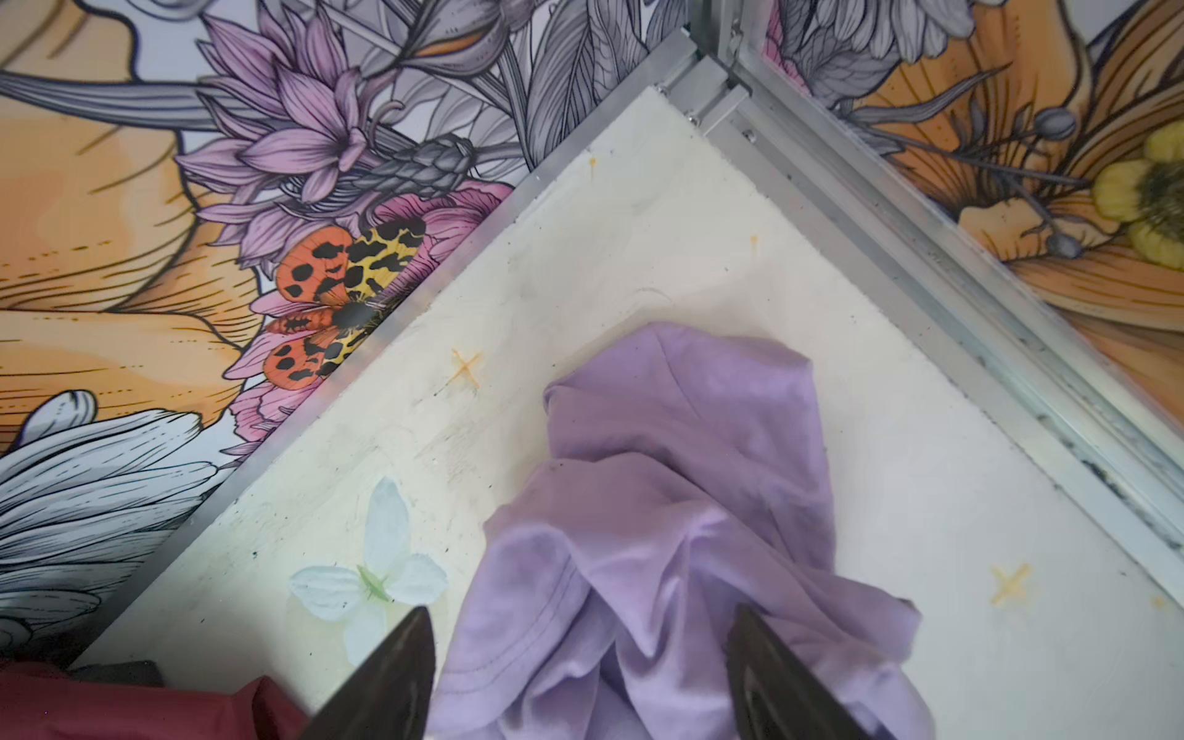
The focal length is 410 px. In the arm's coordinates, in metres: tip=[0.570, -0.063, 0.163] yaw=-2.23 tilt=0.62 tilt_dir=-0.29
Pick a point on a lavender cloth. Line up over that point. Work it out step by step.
Lavender cloth: at (673, 512)
Going straight down, the gripper lands at: (606, 575)
Gap right in the image ≈ 0.020 m
Gap up in the image ≈ 0.015 m
Image right, in the arm's axes = (cos(yaw), sin(yaw)) = (cos(-2.23), sin(-2.23)) = (-0.612, -0.790)
Image up, in the arm's axes = (-sin(yaw), cos(yaw)) = (0.790, -0.612)
Move = gap right · image right + gap up · image up = 0.020 · (-0.612, -0.790) + 0.015 · (0.790, -0.612) = (0.000, -0.025) m
Target = tip + move = (0.570, -0.063) + (0.000, -0.025) = (0.570, -0.088) m
Length of the move = √(0.000² + (-0.025)²) = 0.025 m
Lined up before the move (within 0.02 m)? 0.025 ≥ 0.02, so no
